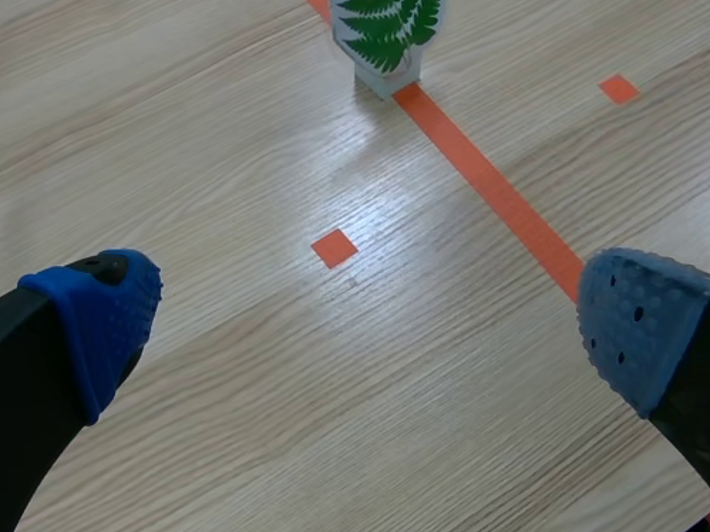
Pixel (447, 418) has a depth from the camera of 289 mm.
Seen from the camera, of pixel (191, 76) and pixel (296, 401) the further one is pixel (191, 76).
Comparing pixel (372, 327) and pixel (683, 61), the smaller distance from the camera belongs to pixel (372, 327).
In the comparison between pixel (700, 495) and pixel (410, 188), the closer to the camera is pixel (700, 495).
